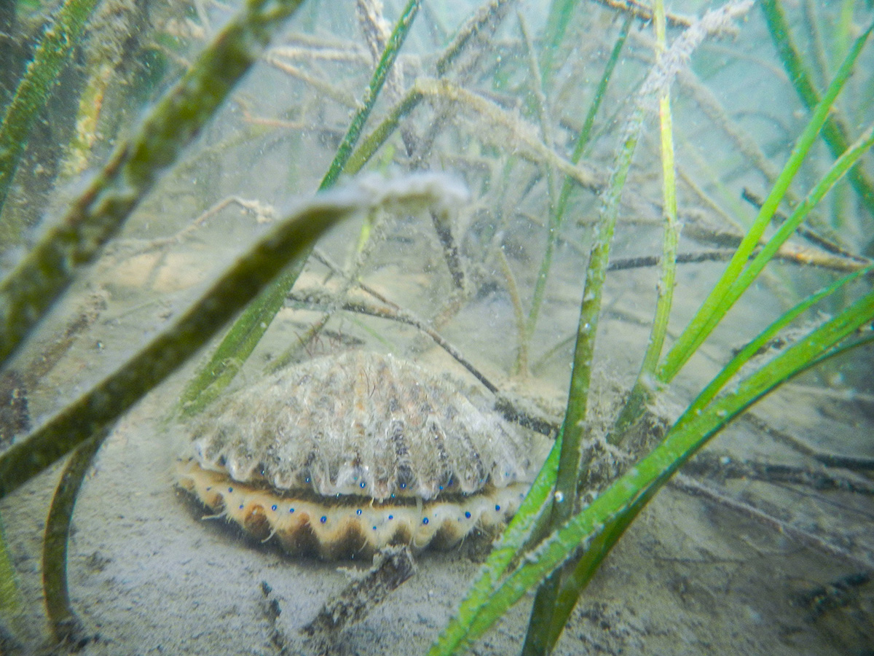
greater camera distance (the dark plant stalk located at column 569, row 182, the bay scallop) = The dark plant stalk.
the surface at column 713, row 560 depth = 82 millimetres.
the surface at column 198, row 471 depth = 77 millimetres.
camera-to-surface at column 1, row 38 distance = 97 millimetres.
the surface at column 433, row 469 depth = 75 millimetres.
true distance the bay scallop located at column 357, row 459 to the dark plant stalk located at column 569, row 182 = 102 millimetres.
